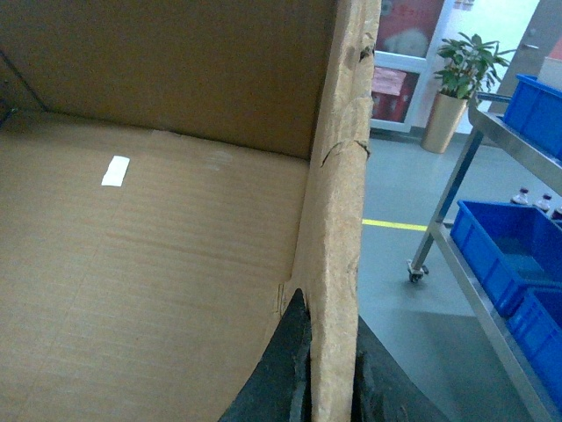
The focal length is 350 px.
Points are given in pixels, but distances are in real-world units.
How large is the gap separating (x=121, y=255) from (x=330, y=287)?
23.6 centimetres

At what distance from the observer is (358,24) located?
108 millimetres

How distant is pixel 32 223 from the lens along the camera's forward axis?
0.273 metres

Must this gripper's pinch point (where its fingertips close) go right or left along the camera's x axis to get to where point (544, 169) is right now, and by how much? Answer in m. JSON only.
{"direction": "right", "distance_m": 0.721}

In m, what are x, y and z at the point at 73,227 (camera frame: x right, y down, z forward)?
(-0.167, 0.007, 0.274)

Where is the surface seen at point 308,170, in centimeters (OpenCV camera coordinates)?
(1.9, -4.2, 31.3)

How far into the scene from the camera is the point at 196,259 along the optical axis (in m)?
0.268

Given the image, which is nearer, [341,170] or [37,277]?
[341,170]

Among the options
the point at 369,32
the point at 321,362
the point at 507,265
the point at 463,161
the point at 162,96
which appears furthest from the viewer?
the point at 463,161

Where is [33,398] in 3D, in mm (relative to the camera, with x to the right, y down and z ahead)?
(-155, 111, 214)

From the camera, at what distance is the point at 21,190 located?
28.7cm

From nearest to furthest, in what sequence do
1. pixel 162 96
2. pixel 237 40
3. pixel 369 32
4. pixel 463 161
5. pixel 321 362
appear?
1. pixel 321 362
2. pixel 369 32
3. pixel 237 40
4. pixel 162 96
5. pixel 463 161

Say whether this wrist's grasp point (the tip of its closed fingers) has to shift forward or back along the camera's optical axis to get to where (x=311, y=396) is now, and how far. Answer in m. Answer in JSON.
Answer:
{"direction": "back", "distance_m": 0.037}

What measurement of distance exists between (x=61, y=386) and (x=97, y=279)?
0.071 m

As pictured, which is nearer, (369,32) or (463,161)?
(369,32)

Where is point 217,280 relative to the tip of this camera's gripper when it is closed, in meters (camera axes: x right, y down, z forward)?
(-0.061, 0.023, 0.160)

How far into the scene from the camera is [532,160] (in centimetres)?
104.1

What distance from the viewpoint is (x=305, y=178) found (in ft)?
1.014

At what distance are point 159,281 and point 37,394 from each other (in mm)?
96

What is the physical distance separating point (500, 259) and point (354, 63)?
4.327 feet

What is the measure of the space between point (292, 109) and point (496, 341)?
3.849ft

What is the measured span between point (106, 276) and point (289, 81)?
7.59 inches

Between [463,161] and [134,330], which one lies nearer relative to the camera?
[134,330]

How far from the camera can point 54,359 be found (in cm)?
22.6

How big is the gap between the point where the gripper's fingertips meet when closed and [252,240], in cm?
18.2

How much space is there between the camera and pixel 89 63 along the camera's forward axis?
0.263 meters

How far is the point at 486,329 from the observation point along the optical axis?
115.8 cm
